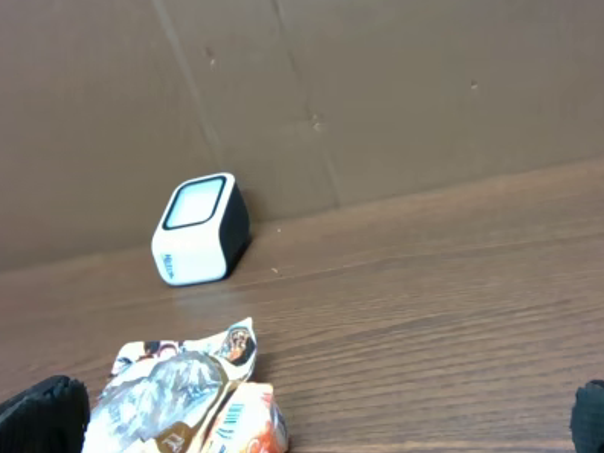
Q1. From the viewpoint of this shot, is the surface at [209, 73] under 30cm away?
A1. Nope

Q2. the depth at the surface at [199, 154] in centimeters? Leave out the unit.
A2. 68.3

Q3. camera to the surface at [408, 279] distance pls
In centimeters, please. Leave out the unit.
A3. 45.7

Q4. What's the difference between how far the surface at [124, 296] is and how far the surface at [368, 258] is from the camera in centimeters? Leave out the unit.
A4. 10.9

